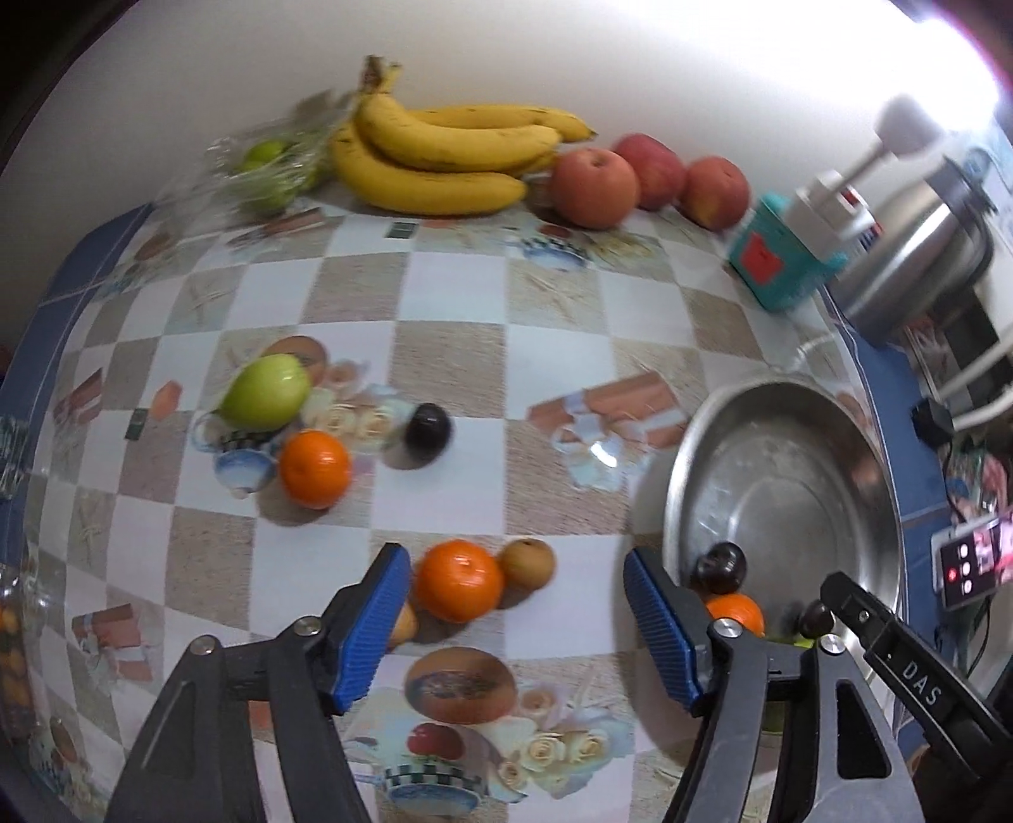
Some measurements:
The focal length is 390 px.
(1) If you convert top-origin pixel y to y-up coordinates using y' = height - y, which has the smaller y', the brown fruit at <525, 561> or the green fruit at <269, 392>?
Solution: the brown fruit
(2) After mirroring the image left-to-right, would the brown fruit at <525, 561> sit to the right or left of the green fruit at <269, 392>?
Solution: left
(3) Sweeping upward from the bottom border of the picture, would the green fruit at <269, 392> be reached after the brown fruit at <525, 561>?
Solution: yes
(4) Tapping the green fruit at <269, 392> on its left edge sends it which way, away from the centre or toward the centre of the image?
Solution: toward the centre
